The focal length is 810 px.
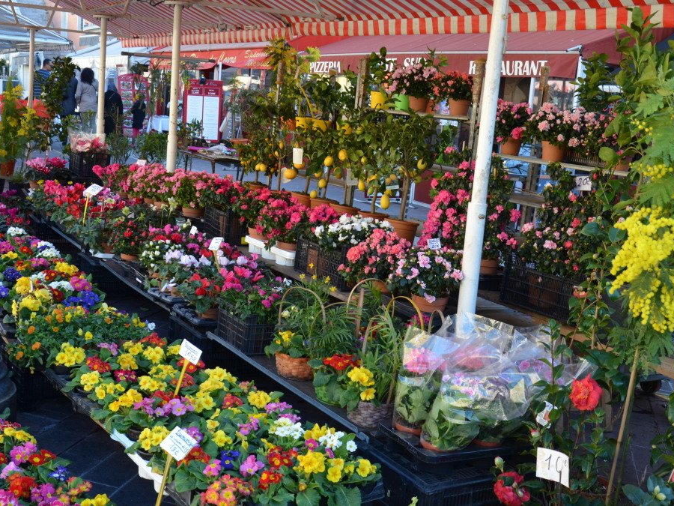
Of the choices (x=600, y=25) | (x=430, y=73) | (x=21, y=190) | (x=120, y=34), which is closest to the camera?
(x=600, y=25)

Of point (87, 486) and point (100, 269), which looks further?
point (100, 269)

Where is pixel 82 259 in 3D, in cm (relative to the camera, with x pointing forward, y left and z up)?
(637, 204, -5)

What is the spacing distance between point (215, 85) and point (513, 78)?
6383 millimetres

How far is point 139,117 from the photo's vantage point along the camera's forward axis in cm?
1649

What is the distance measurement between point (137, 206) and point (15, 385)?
2664mm

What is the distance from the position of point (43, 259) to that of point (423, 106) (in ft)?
9.34

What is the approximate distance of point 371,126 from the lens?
216 inches

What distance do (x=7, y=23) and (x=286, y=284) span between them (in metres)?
7.25

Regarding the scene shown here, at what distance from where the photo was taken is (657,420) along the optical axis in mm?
4616

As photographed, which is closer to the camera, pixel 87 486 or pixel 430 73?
pixel 87 486

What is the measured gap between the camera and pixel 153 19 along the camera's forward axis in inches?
396

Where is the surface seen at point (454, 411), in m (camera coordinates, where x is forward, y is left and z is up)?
(2.94, -0.43, -0.57)

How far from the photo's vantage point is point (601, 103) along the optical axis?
4.06 metres

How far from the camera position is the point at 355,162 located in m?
5.60

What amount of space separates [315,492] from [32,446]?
1059 mm

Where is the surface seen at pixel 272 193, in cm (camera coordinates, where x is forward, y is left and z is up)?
(600, 48, 45)

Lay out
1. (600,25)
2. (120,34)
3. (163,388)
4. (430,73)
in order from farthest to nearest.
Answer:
1. (120,34)
2. (430,73)
3. (600,25)
4. (163,388)

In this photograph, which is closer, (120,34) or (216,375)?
(216,375)

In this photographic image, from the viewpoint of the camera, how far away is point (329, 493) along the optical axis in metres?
2.66

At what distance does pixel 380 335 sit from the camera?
11.8ft

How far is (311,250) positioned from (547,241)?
5.13 ft

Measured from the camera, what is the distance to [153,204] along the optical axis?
6.97 m
